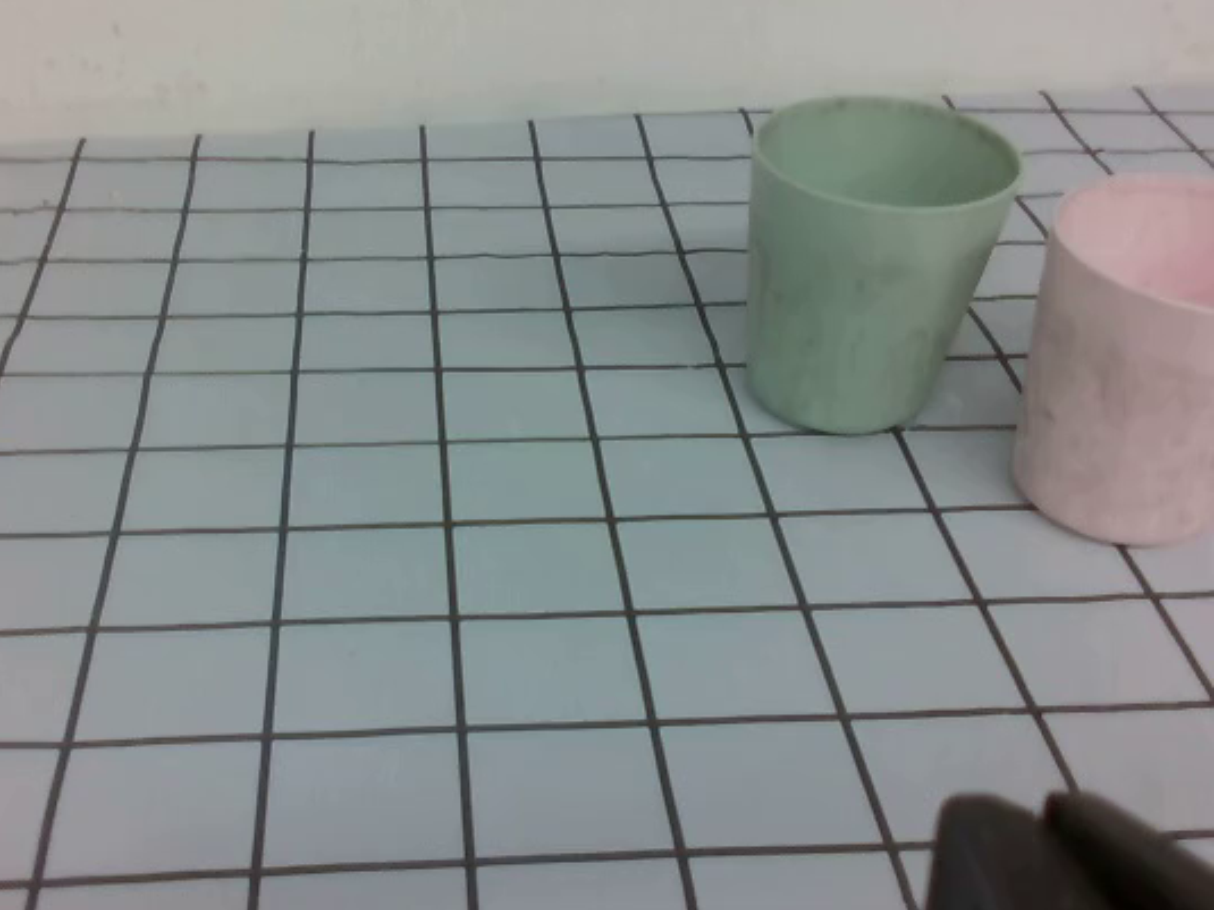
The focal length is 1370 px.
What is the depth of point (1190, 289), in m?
0.370
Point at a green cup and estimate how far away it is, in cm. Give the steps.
Location: (883, 316)
Opposite edges: (872, 429), (890, 99)
Apparent size = √((890 − 872)² + (429 − 99)²) = 330 px
Physical size ≈ 9.6 cm
Depth = focal length × physical size ÷ apparent size = 1370 × 9.6 ÷ 330 = 39.9 cm
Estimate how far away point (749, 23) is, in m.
0.537
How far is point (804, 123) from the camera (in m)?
0.395
